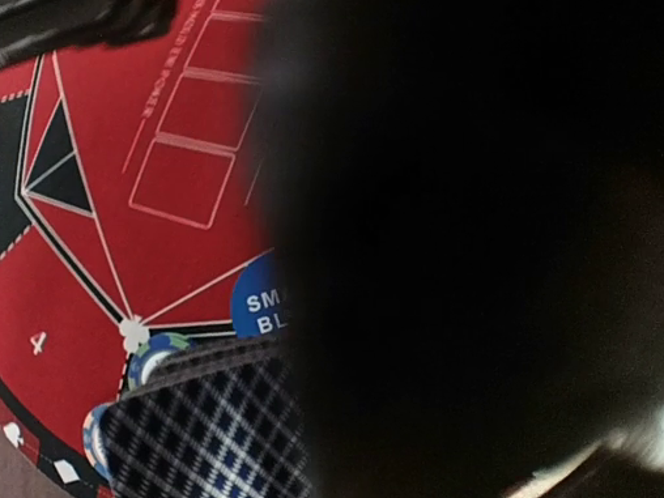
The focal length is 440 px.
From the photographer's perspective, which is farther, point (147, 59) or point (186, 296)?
point (147, 59)

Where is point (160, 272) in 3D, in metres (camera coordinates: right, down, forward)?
(-0.077, 0.011, 0.188)

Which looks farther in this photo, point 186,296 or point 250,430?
point 186,296

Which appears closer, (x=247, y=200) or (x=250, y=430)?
(x=250, y=430)

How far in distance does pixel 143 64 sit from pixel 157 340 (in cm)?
14.4

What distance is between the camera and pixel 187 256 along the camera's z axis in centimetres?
18.8

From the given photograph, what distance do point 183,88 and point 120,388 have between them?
14.8 cm

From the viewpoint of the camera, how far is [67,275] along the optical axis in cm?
19.3

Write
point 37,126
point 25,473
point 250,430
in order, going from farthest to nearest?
point 37,126 → point 25,473 → point 250,430

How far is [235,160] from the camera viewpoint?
192 millimetres

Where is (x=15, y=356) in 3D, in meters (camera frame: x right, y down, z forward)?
(-0.170, 0.058, 0.190)

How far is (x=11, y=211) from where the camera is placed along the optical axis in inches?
8.01

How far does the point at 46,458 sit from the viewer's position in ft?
0.59

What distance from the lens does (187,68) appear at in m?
0.20

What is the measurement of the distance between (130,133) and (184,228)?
0.06 meters

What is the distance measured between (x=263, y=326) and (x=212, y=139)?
8.9cm

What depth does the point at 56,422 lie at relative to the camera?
0.18 metres

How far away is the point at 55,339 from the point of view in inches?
7.43

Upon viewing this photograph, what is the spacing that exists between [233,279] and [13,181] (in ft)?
0.50

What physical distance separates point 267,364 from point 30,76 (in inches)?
10.63

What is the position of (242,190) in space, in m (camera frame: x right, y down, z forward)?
(-0.039, -0.026, 0.190)

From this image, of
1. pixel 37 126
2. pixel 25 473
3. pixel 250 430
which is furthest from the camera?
pixel 37 126

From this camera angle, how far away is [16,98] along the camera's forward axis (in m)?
0.22
